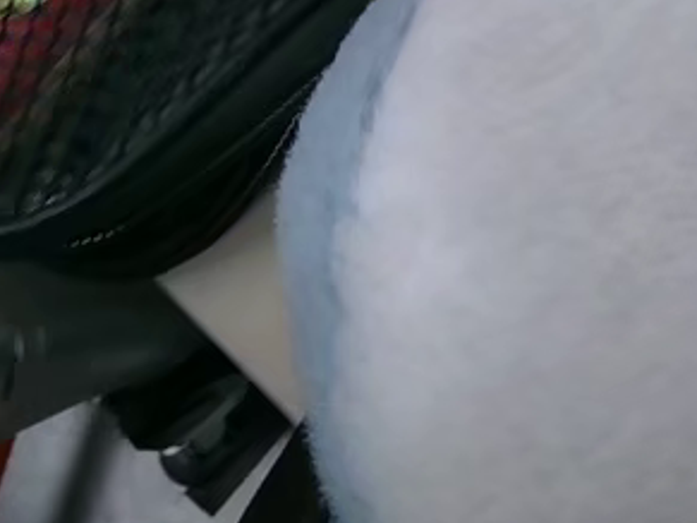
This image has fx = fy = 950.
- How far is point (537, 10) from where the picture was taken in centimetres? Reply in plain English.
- From where the picture was taken, point (537, 10) is about 6.1 cm away.
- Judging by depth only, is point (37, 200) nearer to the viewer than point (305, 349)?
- No.
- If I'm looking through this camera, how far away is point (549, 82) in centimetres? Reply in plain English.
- The image puts point (549, 82) at a depth of 5.9 cm.
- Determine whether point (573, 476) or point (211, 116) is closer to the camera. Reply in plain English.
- Checking point (573, 476) against point (211, 116), the one with less depth is point (573, 476).
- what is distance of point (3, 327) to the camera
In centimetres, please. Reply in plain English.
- The z-distance from the camera to point (3, 327) is 41.4 cm.
